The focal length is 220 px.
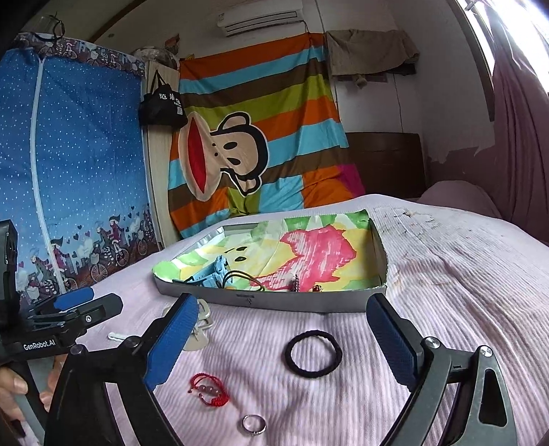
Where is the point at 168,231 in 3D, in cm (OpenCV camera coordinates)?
(-73.9, 5.1, 142.4)

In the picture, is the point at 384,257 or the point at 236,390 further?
the point at 384,257

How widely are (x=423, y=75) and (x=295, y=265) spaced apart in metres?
1.806

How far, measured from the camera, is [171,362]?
0.071 metres

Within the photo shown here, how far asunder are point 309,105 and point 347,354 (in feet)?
5.276

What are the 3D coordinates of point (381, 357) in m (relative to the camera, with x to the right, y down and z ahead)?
(0.090, 0.113, 0.146)

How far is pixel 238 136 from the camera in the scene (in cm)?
153.9

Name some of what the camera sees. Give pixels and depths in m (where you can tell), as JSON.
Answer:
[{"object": "silver ring", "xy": [253, 423]}, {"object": "black hair tie", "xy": [313, 353]}, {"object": "red string bracelet", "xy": [208, 388]}, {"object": "shallow grey box", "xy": [278, 301], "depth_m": 0.240}, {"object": "blue wardrobe", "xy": [62, 172]}, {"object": "blue watch", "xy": [209, 271]}]

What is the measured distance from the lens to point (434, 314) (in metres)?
0.168

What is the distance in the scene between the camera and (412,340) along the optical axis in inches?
2.46

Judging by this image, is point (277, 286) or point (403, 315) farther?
point (277, 286)

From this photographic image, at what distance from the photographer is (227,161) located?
147.2 cm

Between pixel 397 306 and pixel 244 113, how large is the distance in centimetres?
167.2

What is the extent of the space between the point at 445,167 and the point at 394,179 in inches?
16.75

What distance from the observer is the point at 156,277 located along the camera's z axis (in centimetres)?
30.9

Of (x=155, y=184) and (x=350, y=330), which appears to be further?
(x=155, y=184)

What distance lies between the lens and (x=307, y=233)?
1.423ft

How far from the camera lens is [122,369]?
0.050 m
